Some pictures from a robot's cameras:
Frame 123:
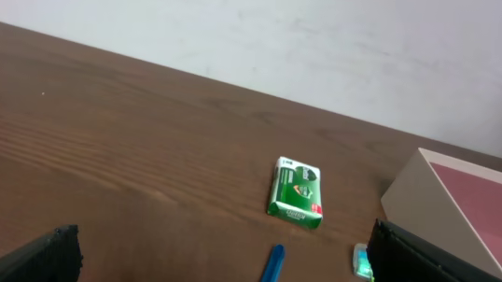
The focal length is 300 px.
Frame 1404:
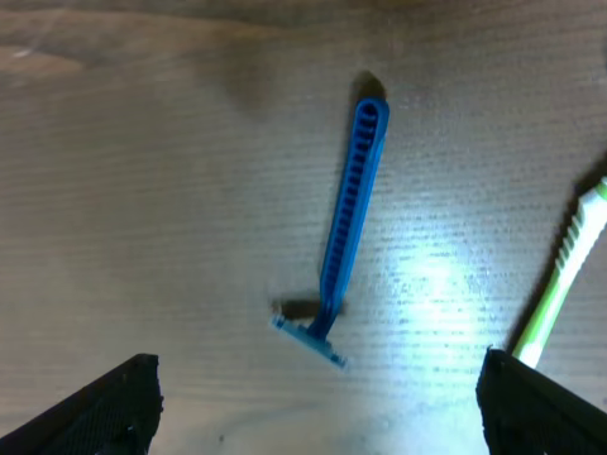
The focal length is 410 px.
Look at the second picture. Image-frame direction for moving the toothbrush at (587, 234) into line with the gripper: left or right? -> left
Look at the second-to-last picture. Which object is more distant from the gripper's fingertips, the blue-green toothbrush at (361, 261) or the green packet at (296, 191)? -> the green packet
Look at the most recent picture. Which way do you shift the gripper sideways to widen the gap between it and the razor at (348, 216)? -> left
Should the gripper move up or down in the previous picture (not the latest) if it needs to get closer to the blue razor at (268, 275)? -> down
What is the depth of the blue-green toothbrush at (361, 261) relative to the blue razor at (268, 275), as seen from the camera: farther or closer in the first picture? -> closer
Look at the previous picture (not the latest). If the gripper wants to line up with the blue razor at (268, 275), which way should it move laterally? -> right
